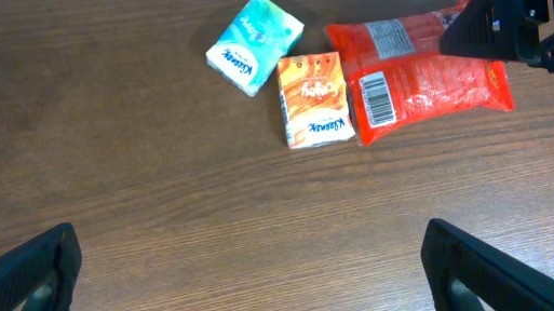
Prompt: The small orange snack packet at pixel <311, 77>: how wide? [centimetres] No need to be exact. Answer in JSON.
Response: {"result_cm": 5}

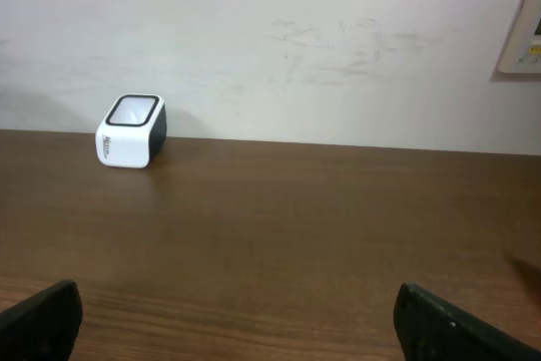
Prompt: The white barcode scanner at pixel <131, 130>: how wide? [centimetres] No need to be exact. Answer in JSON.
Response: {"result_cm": 12}

